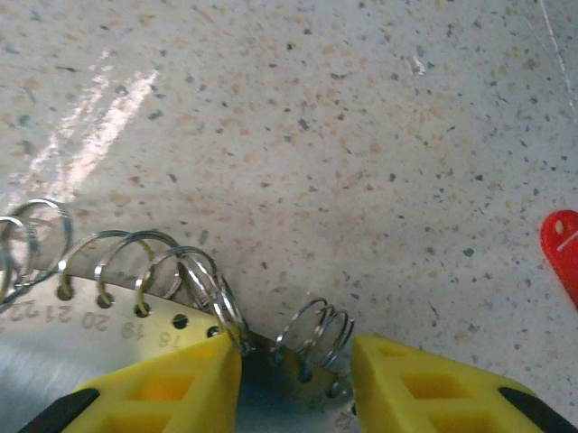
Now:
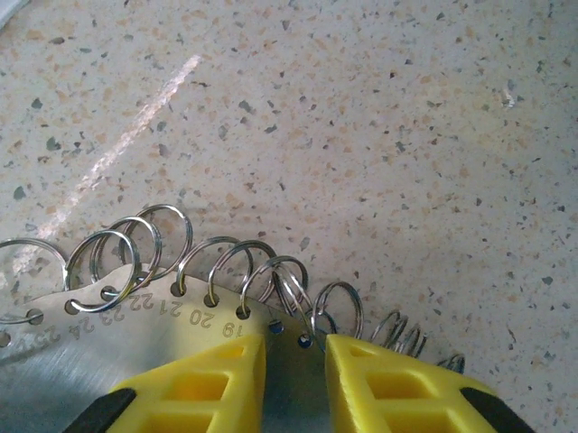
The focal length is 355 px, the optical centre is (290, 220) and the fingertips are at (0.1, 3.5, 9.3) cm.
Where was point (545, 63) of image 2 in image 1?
[454, 26]
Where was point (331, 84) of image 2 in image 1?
[222, 61]
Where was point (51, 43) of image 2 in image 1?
out of view
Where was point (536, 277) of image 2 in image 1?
[456, 250]
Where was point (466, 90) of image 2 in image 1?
[372, 59]
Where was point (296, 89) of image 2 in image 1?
[181, 69]
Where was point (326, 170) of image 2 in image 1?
[222, 156]
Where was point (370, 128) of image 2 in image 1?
[269, 107]
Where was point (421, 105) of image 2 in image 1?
[324, 78]
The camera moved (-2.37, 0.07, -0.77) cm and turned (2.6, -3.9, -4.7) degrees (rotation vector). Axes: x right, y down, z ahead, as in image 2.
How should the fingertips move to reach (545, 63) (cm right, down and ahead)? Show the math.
In image 1: (454, 26)
Lens distortion: small
Corrected for the turn = (454, 26) rotated by (-2.6, 3.9, 4.7) degrees = (495, 55)
Shift in x = 495 − 545 = -50 px
Pixels from centre = 495 − 290 = 205 px
Depth = (focal length × move right − pixels from centre × move ahead) / shift = (355 × (-2.37) − 205 × (-0.77)) / (-50) = (-841.35 − (-157.85)) / (-50) = -683.5 / (-50) = 13.7 cm
Right of the camera ≈ 10.0 cm
Down from the camera ≈ -6.1 cm
From the fingertips = (right, down, depth) − fingertips = (10.0, -6.1, 13.7) − (0.1, 3.5, 9.3) = (9.9, -9.6, 4.4) cm
Between the fingers? no
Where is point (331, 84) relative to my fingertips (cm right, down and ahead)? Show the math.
In image 1: (222, 61)
Lens distortion: small
Corrected for the turn = (222, 61) rotated by (-2.6, 3.9, 4.7) degrees = (260, 77)
Shift in x = 260 − 331 = -71 px
Pixels from centre = 260 − 290 = -30 px
Depth = (focal length × move right − pixels from centre × move ahead) / shift = (355 × (-2.37) − (-30) × (-0.77)) / (-71) = (-841.35 − 23.1) / (-71) = -864.45 / (-71) = 12.2 cm
Right of the camera = (x − centre x) × depth / focal length = (331 − 290) × 12.2 / 355 = 1.4 cm
Down from the camera = (y − centre y) × depth / focal length = (84 − 220) × 12.2 / 355 = -4.7 cm
From the fingertips = (right, down, depth) − fingertips = (1.4, -4.7, 12.2) − (0.1, 3.5, 9.3) = (1.3, -8.2, 2.9) cm
Between the fingers? no
